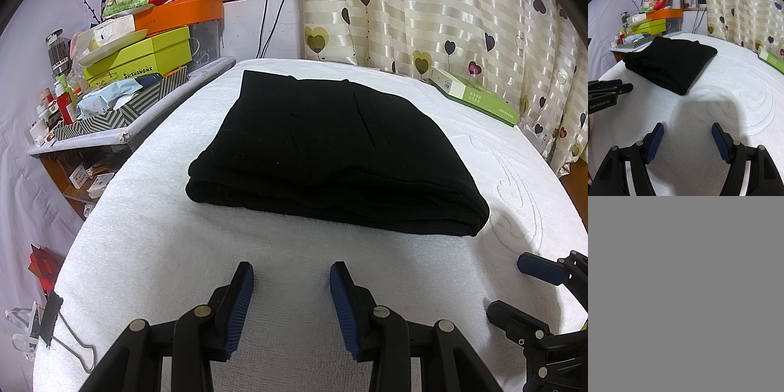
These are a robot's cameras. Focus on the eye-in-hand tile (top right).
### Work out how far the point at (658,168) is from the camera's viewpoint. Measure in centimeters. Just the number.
8.5

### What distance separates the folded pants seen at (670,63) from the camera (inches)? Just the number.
5.7

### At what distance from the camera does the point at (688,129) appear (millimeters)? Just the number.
116

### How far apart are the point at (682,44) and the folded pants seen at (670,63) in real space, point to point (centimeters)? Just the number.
10.4

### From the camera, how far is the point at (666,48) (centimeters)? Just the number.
20.4

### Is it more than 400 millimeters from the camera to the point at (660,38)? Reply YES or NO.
NO.

